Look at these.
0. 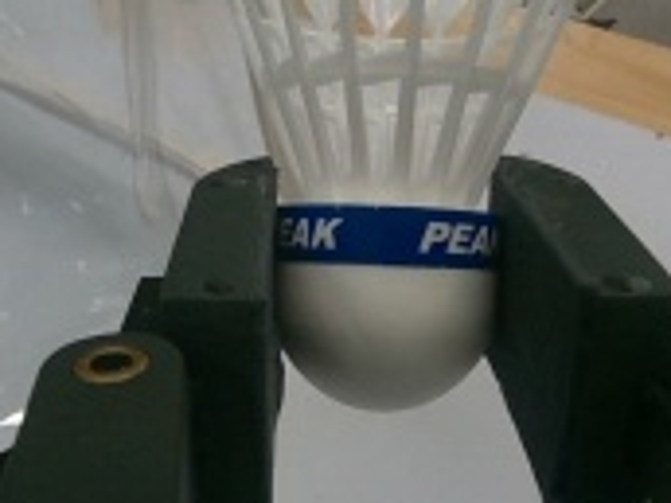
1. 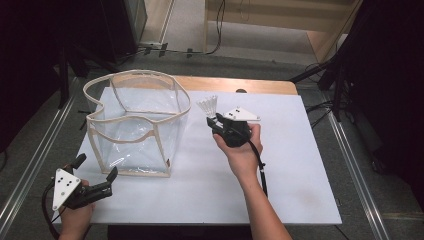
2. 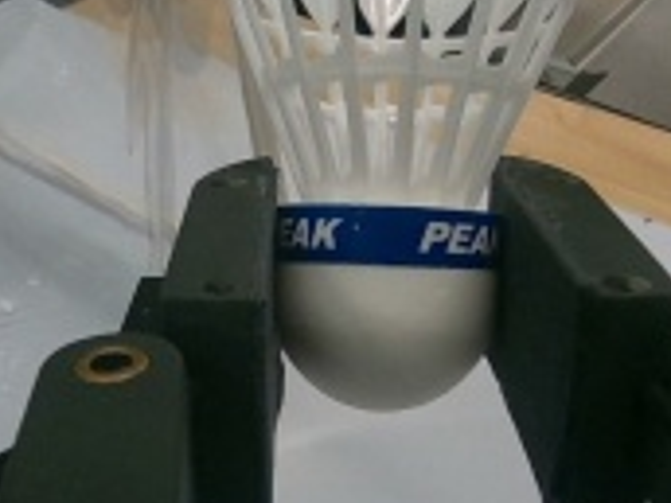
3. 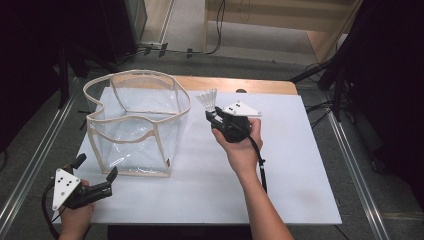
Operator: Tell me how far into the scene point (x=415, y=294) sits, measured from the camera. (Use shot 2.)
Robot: 93 mm
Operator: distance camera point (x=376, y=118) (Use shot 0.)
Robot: 91 mm
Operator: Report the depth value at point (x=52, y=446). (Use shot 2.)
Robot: 63 mm
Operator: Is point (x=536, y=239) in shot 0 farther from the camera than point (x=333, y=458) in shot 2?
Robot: No
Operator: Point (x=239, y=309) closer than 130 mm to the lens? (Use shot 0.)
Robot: Yes
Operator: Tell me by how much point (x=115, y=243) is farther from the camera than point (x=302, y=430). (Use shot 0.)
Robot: 56 mm
